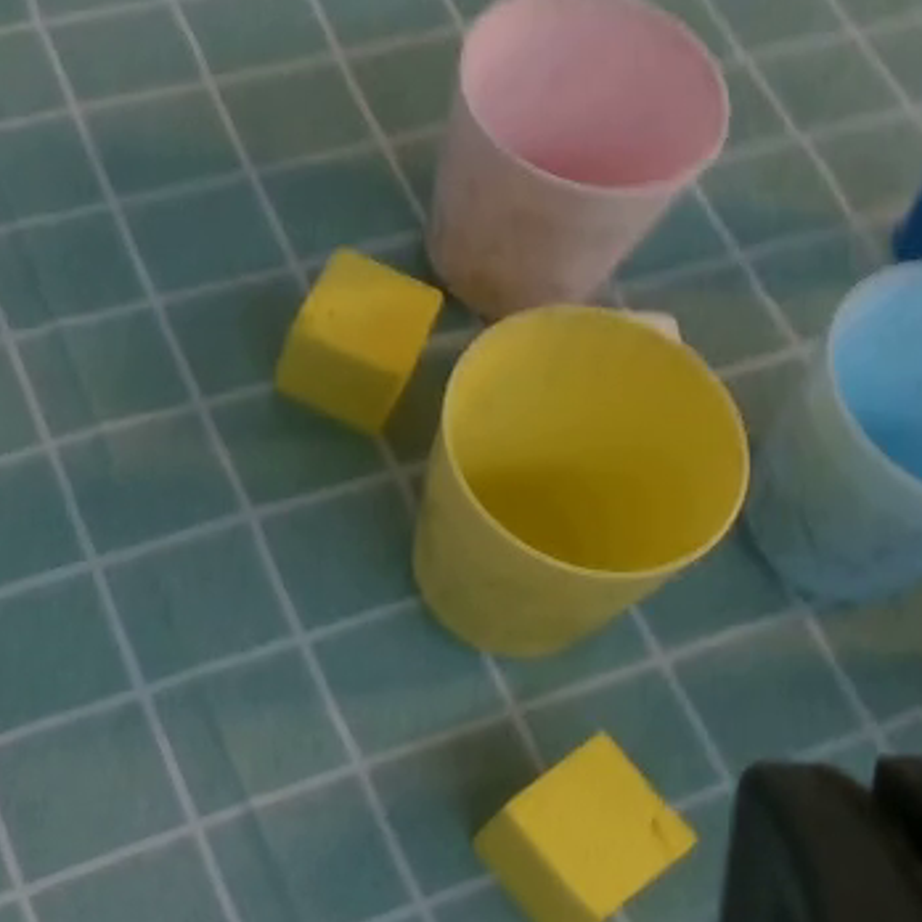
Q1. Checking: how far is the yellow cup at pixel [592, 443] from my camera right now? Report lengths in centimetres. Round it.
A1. Estimated at 45 cm.

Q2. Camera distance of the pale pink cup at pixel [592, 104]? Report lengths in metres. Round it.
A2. 0.50 m.

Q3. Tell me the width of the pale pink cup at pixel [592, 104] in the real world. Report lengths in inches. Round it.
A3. About 4 in.

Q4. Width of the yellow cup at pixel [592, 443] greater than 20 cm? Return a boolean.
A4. False

